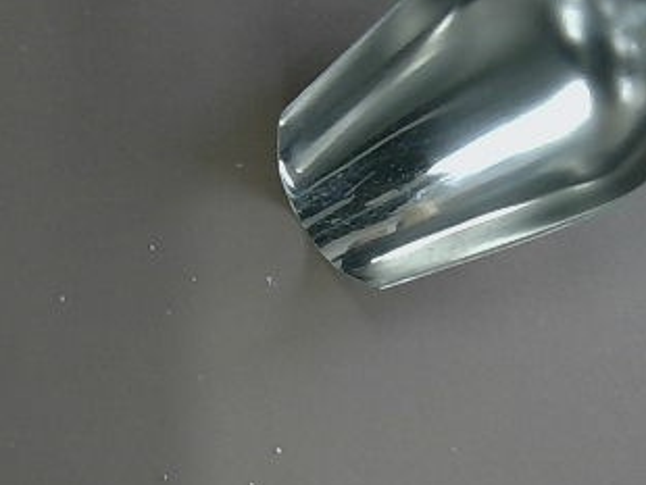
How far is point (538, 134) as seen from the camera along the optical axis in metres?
0.330

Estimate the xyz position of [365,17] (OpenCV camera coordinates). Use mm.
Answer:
(16, -81, 357)

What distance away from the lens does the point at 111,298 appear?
357mm

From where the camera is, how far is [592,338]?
0.352 m

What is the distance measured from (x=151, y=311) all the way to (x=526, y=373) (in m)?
0.140

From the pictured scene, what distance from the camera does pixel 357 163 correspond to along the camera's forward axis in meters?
0.339

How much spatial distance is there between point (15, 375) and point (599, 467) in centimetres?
21.9

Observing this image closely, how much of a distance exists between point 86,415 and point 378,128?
0.490 feet

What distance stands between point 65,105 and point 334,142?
0.100 metres

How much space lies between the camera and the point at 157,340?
1.169 ft

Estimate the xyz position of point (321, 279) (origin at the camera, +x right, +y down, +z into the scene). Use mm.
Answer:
(0, 14, 355)

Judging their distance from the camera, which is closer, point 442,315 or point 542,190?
point 542,190

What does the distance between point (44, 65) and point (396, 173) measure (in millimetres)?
133

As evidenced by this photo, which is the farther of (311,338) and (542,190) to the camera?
(311,338)

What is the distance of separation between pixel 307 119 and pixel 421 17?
0.051 meters

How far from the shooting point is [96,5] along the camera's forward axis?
0.360 meters

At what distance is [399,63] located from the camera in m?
0.331

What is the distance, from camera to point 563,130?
0.329 m

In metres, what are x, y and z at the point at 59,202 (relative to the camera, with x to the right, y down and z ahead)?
(-0.095, -0.014, 0.358)

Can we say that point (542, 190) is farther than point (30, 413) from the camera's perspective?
No

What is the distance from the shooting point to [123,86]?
1.177 ft
